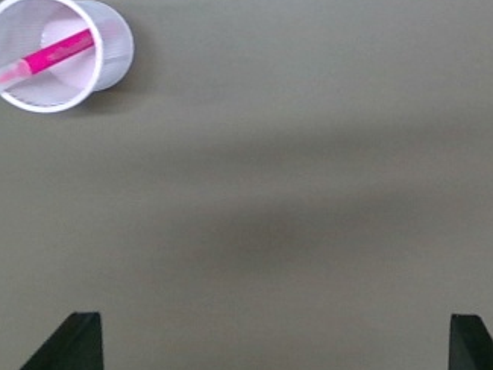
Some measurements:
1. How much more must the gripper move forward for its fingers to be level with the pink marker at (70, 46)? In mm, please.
About 311 mm.
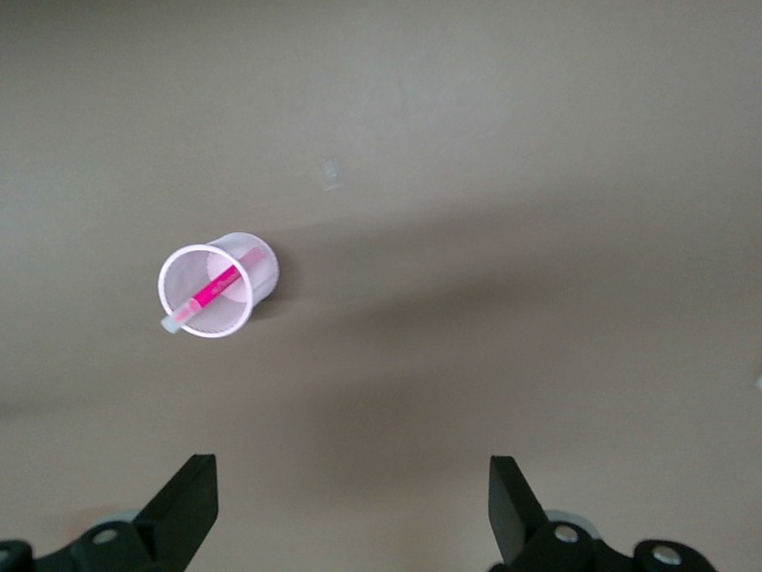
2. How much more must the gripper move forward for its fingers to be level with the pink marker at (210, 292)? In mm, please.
About 288 mm.
